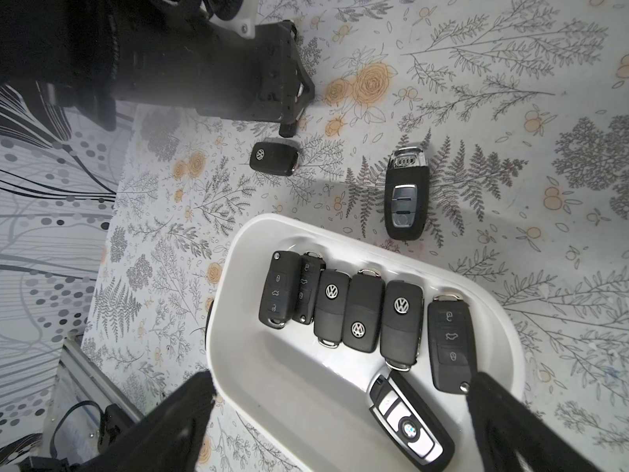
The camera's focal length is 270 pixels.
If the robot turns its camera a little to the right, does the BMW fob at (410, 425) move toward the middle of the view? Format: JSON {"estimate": "yes"}
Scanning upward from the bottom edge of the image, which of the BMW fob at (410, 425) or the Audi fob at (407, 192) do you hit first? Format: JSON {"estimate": "the BMW fob"}
